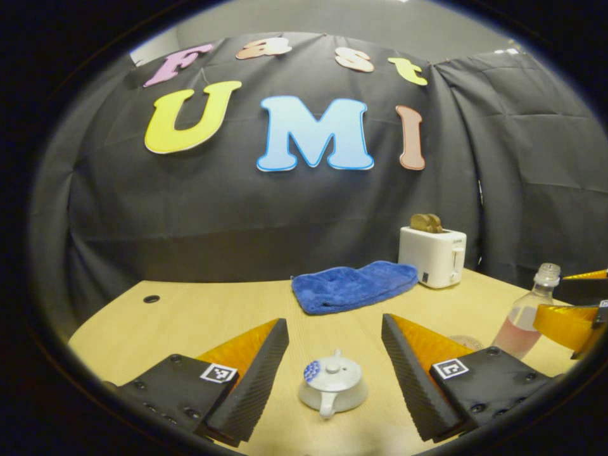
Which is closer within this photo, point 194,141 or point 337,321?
point 337,321

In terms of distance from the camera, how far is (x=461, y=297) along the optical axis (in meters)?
0.38

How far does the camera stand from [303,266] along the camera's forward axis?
0.65 m

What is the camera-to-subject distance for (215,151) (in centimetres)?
56.4

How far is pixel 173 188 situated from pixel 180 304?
1.315ft

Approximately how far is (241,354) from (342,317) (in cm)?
37.2

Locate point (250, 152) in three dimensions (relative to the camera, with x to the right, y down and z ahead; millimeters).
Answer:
(-174, -267, 584)

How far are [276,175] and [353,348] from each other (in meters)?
0.55

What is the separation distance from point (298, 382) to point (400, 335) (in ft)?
0.77

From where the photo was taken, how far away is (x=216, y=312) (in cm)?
43.8

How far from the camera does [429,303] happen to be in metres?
0.40

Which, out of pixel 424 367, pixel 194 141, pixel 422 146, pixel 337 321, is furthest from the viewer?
pixel 422 146

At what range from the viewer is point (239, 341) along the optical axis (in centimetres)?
10.2

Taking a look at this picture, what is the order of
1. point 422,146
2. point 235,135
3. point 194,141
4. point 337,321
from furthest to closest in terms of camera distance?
point 422,146, point 235,135, point 194,141, point 337,321

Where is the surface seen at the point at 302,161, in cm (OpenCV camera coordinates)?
(-0.9, -23.8, 61.1)

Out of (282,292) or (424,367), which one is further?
(282,292)

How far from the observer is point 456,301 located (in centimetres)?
37.2

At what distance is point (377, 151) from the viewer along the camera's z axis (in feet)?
2.11

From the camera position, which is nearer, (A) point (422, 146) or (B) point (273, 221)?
(B) point (273, 221)

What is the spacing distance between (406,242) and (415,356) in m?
0.62

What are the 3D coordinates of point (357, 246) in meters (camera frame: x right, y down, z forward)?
(0.183, 0.073, 0.675)

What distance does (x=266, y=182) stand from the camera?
0.60 m

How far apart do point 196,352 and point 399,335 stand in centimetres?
37.1
